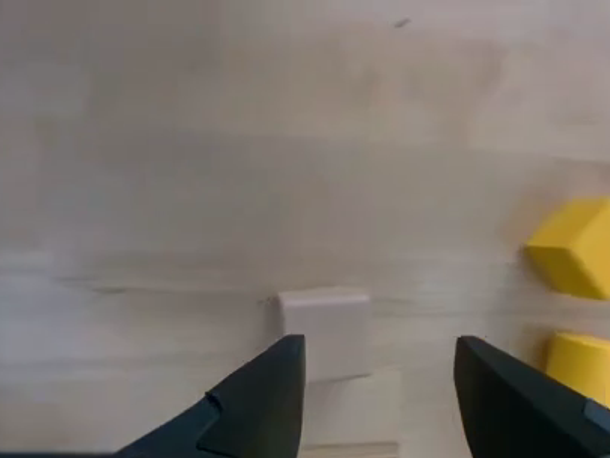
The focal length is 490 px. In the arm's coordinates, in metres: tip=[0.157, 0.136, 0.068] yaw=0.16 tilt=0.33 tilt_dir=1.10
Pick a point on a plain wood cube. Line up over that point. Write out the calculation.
Plain wood cube: pixel (326, 314)
Spot straight below the gripper: (329, 309)
Gap right in the image: about -0.001 m
Gap up in the image: about -0.002 m
Image right, in the arm's axes = (cos(yaw), sin(yaw)) = (cos(0.16), sin(0.16)) = (0.987, 0.159)
Image up, in the arm's axes = (-sin(yaw), cos(yaw)) = (-0.159, 0.987)
Move = gap right * image right + gap up * image up = -0.001 * (0.987, 0.159) + (-0.002) * (-0.159, 0.987) = (-0.001, -0.002) m
New position = tip + move = (0.157, 0.136) + (-0.001, -0.002) = (0.156, 0.134) m
Length of the move = sqrt((-0.001)^2 + (-0.002)^2) = 0.002 m
Already lined up (within 0.02 m)? 0.002 < 0.02, so yes
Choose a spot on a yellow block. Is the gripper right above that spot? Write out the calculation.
Yellow block: pixel (589, 249)
Spot straight below the gripper: (329, 309)
Gap right in the image: about 0.097 m
Gap up in the image: about 0.023 m
Image right, in the arm's axes = (cos(yaw), sin(yaw)) = (cos(0.16), sin(0.16)) = (0.987, 0.159)
Image up, in the arm's axes = (-sin(yaw), cos(yaw)) = (-0.159, 0.987)
Move = gap right * image right + gap up * image up = 0.097 * (0.987, 0.159) + 0.023 * (-0.159, 0.987) = (0.092, 0.038) m
New position = tip + move = (0.157, 0.136) + (0.092, 0.038) = (0.249, 0.174) m
Length of the move = sqrt(0.092^2 + 0.038^2) = 0.100 m
Lined up (within 0.02 m)? 0.100 >= 0.02, so no
